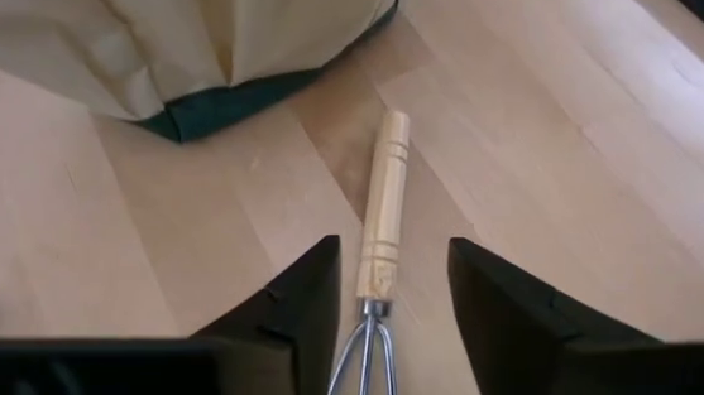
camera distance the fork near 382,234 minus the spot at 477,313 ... 3.9 in
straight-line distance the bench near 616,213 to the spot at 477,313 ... 6.7 in
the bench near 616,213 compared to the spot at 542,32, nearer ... the bench near 616,213
